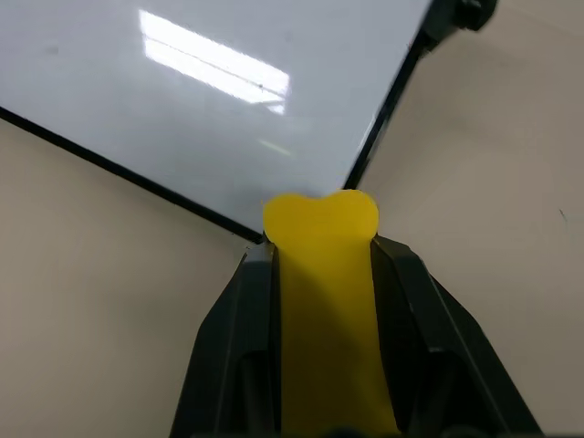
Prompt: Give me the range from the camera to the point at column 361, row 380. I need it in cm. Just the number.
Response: 8.3

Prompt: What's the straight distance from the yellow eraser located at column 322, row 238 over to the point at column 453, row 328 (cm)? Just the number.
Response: 3.9

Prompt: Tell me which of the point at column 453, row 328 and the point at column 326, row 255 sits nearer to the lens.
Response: point at column 453, row 328

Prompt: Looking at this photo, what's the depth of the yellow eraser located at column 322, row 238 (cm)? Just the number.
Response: 9.5

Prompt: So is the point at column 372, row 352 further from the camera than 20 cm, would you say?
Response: nope

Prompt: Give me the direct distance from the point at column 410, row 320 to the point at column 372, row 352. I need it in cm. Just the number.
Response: 2.1

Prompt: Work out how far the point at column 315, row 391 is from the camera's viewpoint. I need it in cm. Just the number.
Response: 8.2

